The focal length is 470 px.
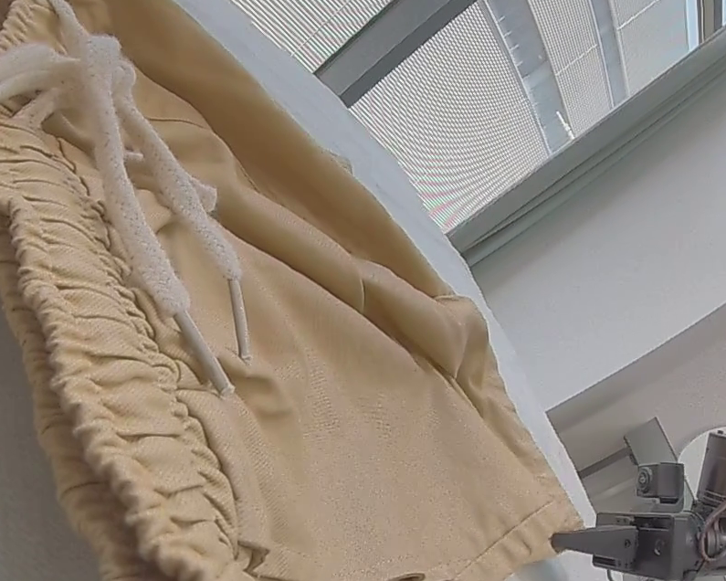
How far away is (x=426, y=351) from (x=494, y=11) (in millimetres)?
1513

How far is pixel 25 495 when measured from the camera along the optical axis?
68 mm

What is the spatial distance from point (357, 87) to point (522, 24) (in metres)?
0.621

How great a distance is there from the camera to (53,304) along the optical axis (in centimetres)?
6.9

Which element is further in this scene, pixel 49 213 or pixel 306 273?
pixel 306 273

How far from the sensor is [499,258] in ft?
7.137

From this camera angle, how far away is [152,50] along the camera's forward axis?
0.520 ft

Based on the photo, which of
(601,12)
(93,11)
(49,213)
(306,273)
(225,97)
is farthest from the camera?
(601,12)

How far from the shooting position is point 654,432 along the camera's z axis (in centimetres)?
208.8

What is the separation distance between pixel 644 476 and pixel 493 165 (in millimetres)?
1752

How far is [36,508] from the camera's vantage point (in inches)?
2.68

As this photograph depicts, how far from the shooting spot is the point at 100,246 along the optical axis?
0.090 meters

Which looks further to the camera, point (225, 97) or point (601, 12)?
point (601, 12)

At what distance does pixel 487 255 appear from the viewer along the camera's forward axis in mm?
2144

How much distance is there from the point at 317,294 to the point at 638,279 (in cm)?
206.3

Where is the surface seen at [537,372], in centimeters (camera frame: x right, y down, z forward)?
(74.6, 32.3, 200.8)

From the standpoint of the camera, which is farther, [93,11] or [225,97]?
[225,97]

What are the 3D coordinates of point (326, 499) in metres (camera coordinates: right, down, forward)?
(-0.010, 0.070, 0.152)

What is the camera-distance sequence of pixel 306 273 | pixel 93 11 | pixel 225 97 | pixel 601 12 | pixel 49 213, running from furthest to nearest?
pixel 601 12, pixel 306 273, pixel 225 97, pixel 93 11, pixel 49 213

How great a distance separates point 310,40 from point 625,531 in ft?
4.702

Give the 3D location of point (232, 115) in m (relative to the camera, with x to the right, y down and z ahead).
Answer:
(-0.051, -0.075, 0.192)

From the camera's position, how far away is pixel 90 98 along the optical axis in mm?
104

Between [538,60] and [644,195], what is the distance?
0.739 meters
